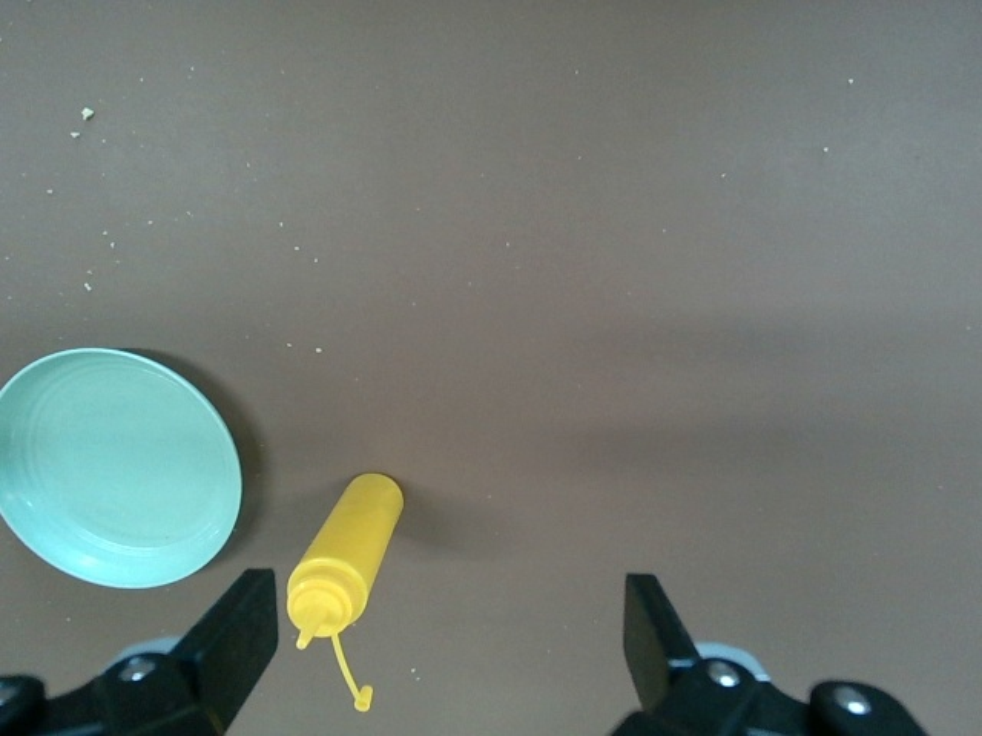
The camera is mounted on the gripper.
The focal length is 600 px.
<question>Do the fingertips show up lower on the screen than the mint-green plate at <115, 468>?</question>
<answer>yes</answer>
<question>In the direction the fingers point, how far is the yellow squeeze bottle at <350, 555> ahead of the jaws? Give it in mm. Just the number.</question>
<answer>192</answer>
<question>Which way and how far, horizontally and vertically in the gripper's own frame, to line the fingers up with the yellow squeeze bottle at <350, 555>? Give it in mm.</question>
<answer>76 to the left, 76 down</answer>
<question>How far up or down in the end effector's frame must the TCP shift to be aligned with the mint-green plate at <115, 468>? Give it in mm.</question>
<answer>54 down</answer>
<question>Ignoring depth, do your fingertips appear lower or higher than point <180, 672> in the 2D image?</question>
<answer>higher</answer>
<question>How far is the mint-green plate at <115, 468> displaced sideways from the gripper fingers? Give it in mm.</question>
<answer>291 to the left</answer>
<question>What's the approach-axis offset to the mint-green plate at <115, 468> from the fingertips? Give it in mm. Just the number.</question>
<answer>308</answer>
